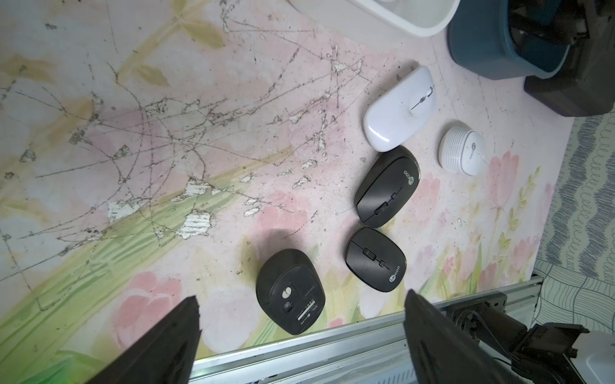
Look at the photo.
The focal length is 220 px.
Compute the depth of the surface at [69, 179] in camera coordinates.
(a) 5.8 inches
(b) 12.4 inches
(a) 5.8 inches
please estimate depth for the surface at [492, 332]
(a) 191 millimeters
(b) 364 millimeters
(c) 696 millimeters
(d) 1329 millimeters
(b) 364 millimeters
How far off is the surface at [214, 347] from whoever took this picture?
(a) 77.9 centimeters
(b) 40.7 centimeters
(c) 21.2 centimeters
(c) 21.2 centimeters
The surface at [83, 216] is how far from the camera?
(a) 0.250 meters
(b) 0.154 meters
(b) 0.154 meters
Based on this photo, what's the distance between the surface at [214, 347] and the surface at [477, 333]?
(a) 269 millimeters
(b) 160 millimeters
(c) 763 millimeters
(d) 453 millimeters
(d) 453 millimeters
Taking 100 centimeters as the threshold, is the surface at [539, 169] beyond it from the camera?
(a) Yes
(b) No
(b) No
